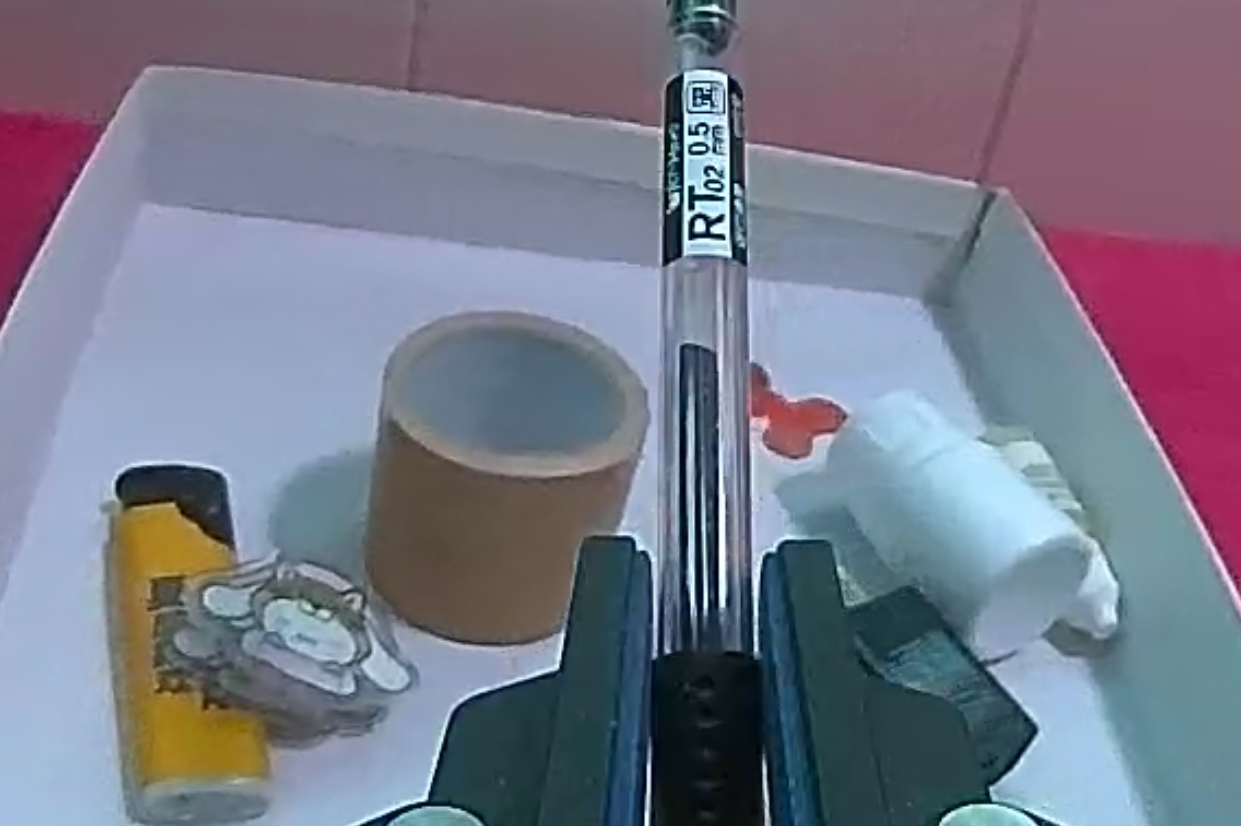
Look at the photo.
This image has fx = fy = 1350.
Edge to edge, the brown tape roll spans two inches.
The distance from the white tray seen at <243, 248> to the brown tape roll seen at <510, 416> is five inches.
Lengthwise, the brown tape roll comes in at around three inches.
